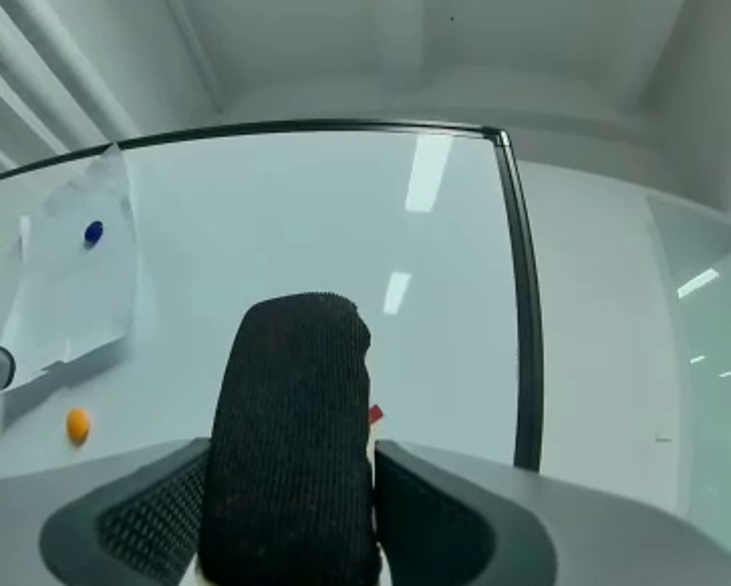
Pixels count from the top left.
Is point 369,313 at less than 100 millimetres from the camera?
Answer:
no
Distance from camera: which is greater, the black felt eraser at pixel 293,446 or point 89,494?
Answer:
the black felt eraser at pixel 293,446
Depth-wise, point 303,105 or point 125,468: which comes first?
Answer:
point 125,468
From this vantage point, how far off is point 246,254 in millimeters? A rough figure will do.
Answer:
about 264 millimetres
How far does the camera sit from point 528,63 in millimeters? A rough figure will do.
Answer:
about 1683 millimetres
